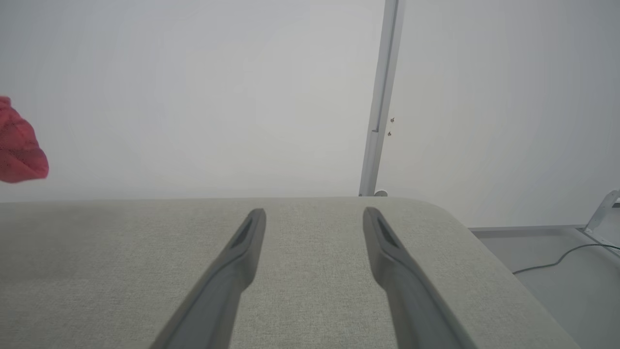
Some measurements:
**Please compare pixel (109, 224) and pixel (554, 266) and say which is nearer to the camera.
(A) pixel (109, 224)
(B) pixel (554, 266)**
A

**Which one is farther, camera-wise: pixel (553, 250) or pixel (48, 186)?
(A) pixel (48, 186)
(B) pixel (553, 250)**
B

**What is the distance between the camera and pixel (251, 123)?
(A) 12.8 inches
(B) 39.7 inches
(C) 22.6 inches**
C

